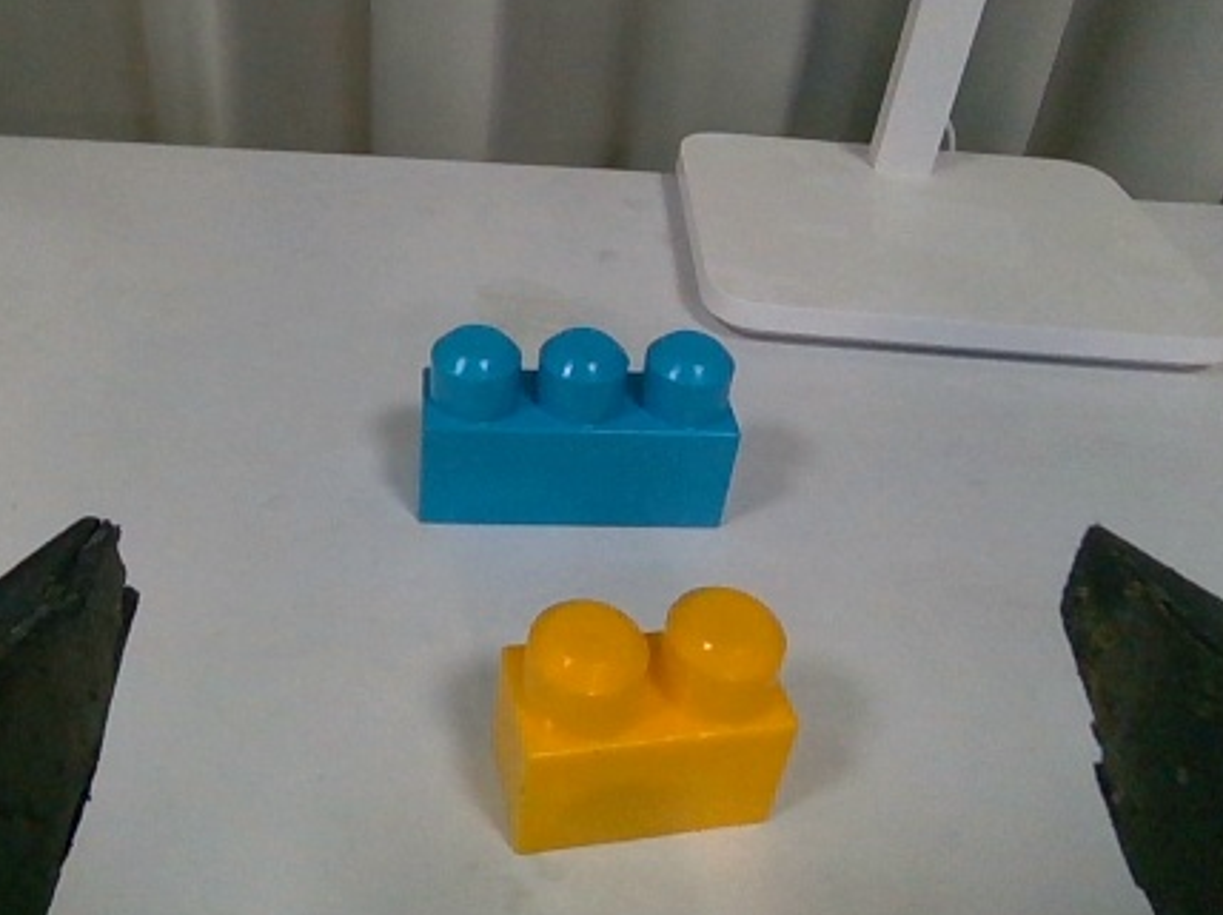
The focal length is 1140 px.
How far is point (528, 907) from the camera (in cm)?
25.3
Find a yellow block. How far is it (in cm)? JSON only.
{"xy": [628, 733], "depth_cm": 24.7}
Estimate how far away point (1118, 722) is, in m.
0.09
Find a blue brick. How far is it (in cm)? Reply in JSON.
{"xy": [582, 437], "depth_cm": 33.7}
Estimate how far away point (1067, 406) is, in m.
0.43
